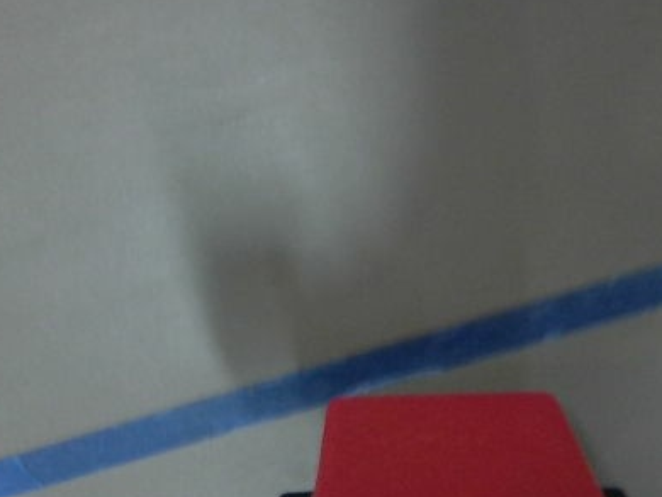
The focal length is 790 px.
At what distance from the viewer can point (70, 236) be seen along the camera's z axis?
0.530 feet

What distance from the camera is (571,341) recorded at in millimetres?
165

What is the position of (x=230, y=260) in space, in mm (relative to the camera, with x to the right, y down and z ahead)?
(-20, 2, 162)

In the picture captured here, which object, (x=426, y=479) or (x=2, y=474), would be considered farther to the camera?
(x=2, y=474)

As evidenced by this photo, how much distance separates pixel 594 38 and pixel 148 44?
0.267ft

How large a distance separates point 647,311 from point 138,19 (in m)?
0.115

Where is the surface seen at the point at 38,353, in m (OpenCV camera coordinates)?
(-0.061, 0.022, 0.171)

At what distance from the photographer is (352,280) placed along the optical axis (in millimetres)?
162

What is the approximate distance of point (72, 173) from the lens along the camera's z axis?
15.7cm

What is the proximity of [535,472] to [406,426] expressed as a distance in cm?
2.6

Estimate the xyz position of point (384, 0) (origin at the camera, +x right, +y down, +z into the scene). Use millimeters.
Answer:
(10, -44, 142)

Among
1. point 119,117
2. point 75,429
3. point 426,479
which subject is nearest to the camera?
point 426,479

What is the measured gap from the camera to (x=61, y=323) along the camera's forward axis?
0.552 feet

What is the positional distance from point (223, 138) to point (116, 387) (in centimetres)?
6.0

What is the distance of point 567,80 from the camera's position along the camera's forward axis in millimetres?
145

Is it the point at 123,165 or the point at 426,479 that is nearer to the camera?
the point at 426,479

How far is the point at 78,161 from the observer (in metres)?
0.156

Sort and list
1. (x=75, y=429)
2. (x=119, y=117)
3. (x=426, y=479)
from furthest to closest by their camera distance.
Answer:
(x=75, y=429)
(x=119, y=117)
(x=426, y=479)

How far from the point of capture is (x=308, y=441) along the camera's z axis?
0.580ft

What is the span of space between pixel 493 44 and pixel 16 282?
105 mm

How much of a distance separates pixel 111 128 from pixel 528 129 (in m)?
0.079

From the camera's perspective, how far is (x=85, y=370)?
0.172 m
